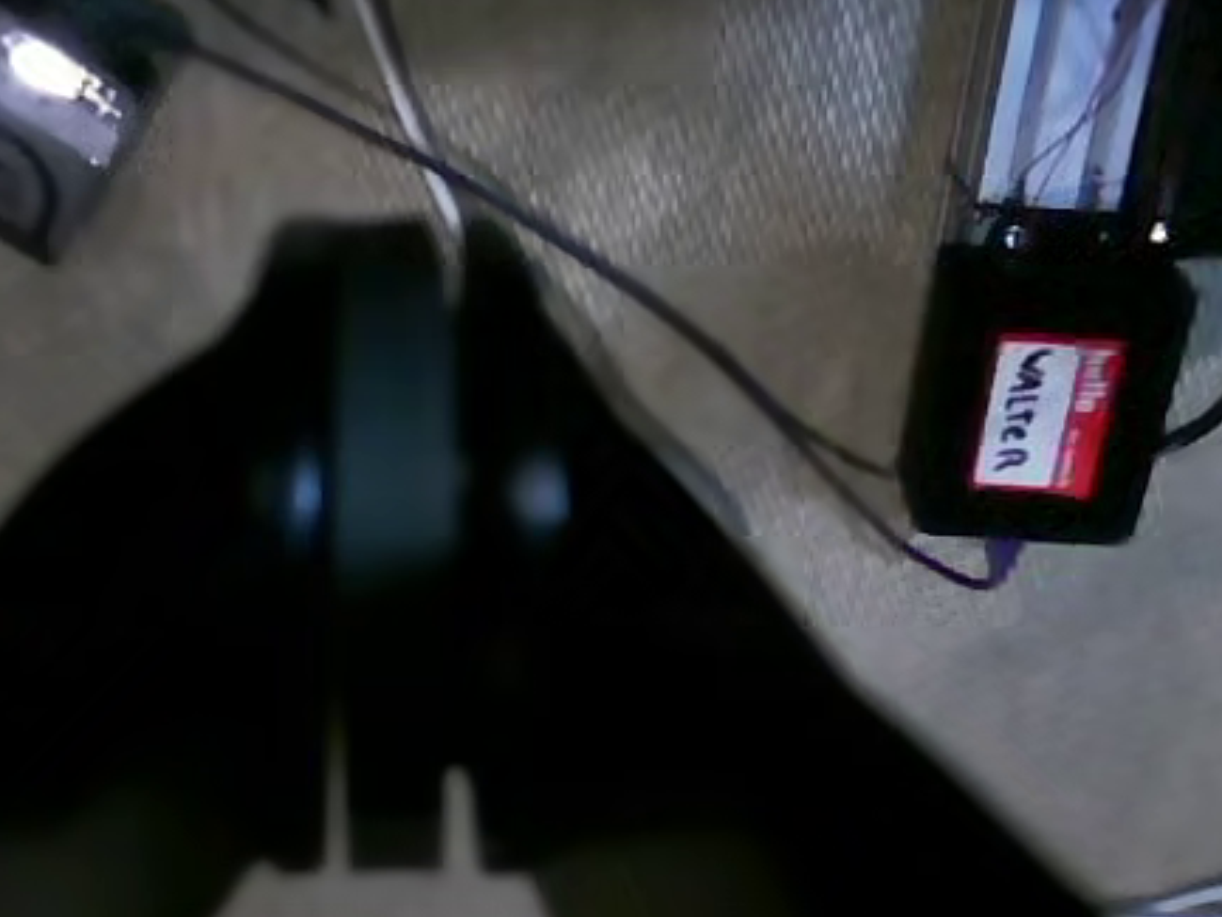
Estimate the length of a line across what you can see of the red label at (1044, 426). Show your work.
Physical size ≈ 6.9 cm
Edges: (1030, 493), (1064, 336)
Size in the image = sqrt((1064 - 1030)^2 + (493 - 336)^2) = 161 px
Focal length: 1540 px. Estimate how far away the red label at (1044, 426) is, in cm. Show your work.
Depth = focal length * physical size / size in the image = 1540 * 6.9 / 161 = 66.0 cm
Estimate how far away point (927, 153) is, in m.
0.689
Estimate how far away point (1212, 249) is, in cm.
62.4
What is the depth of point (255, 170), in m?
0.740
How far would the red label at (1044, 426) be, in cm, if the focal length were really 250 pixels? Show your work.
Depth = focal length * physical size / size in the image = 250 * 6.9 / 161 = 10.7 cm
